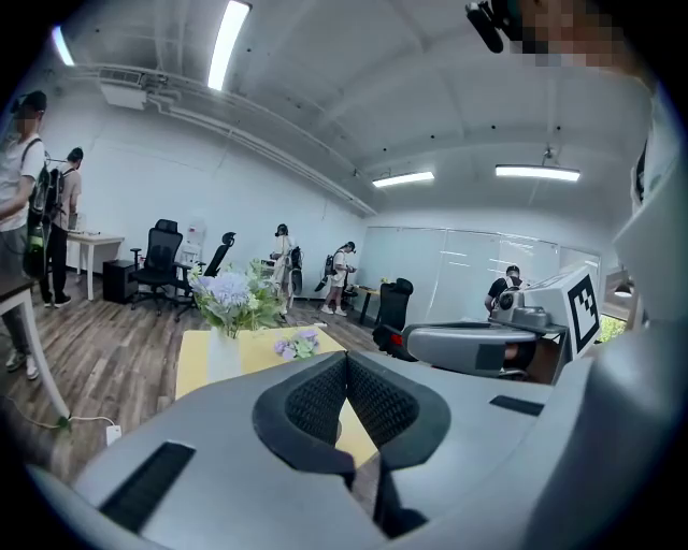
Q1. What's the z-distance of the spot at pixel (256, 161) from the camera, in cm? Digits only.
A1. 292.2

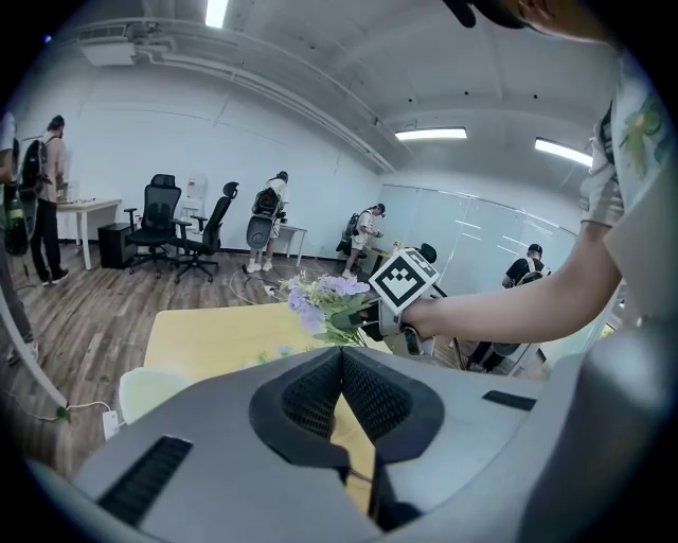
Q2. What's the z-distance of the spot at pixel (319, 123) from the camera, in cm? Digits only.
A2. 257.4

